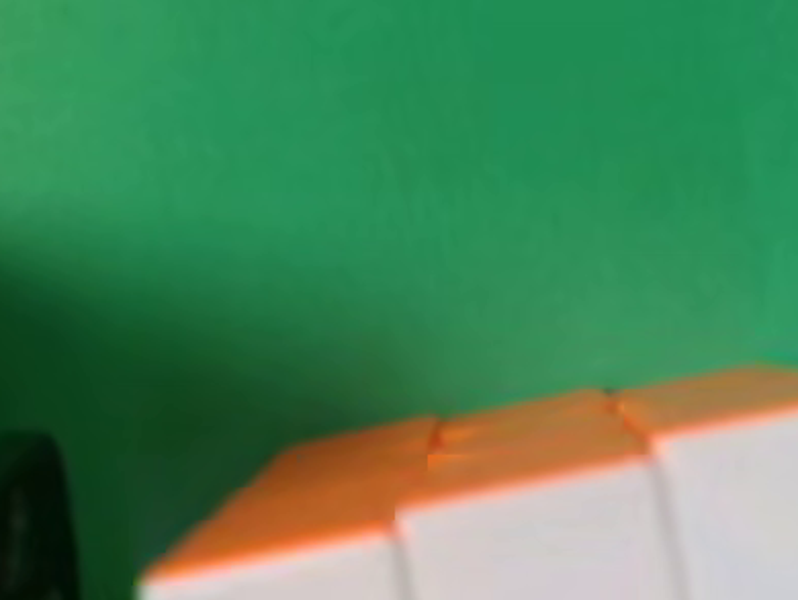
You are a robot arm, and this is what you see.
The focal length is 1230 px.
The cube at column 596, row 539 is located 2.6 centimeters from the end effector's fingertips.
